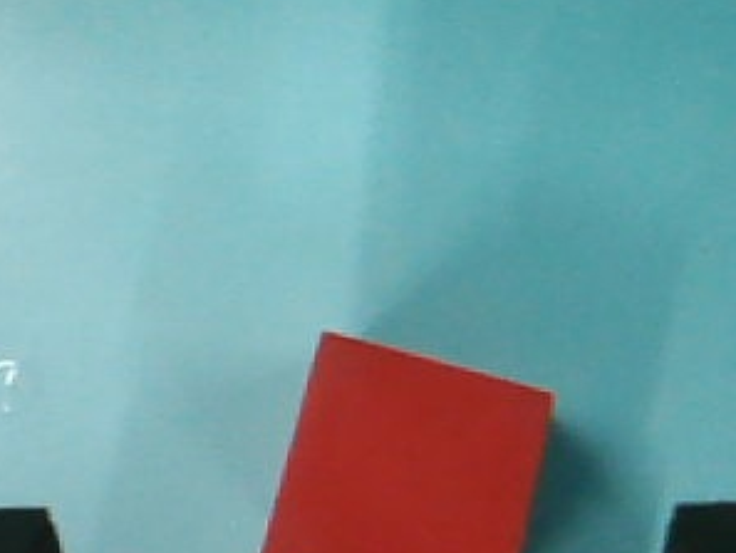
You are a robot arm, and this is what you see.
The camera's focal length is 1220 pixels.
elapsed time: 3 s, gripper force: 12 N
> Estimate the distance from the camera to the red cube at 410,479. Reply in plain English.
Looks like 7.0 inches.
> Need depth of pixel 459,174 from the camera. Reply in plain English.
The camera is 8.9 inches from pixel 459,174.
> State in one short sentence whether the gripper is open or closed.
The gripper is open.
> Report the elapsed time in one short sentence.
The elapsed time is 3 s.
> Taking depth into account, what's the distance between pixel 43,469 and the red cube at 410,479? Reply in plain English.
roughly 3.0 inches
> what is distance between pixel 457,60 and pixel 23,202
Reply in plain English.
Around 3.4 inches, point to point.
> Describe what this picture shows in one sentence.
A red block sits on a pale blue-green surface, partly cut off by the bottom of the frame, with a dark gripper finger in each lower corner.
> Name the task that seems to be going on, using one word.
Grasping
